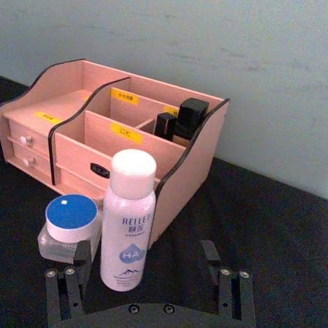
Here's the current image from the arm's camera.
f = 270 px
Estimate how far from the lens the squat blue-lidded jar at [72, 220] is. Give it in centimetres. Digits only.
27.0
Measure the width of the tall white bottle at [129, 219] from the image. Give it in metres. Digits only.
0.043
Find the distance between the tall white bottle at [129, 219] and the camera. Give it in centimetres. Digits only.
21.2
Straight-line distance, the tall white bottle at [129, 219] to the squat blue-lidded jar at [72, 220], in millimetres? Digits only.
83
